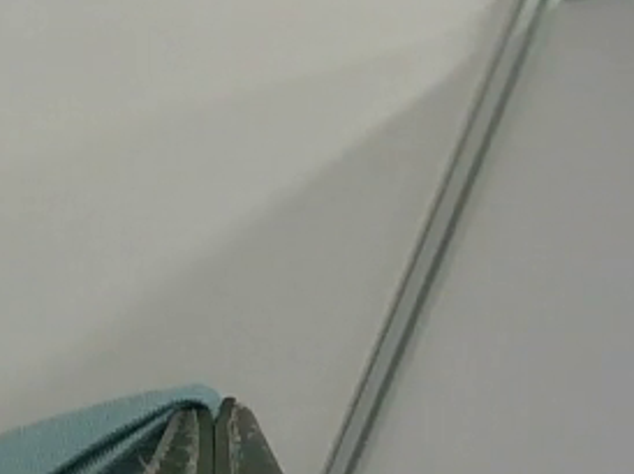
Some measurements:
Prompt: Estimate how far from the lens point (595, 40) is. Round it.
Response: Around 75 centimeters

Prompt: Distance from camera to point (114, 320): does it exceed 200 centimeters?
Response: No

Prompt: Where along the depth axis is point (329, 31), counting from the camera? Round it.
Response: Around 81 centimeters

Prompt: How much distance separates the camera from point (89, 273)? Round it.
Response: Around 81 centimeters

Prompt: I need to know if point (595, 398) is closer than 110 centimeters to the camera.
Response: Yes

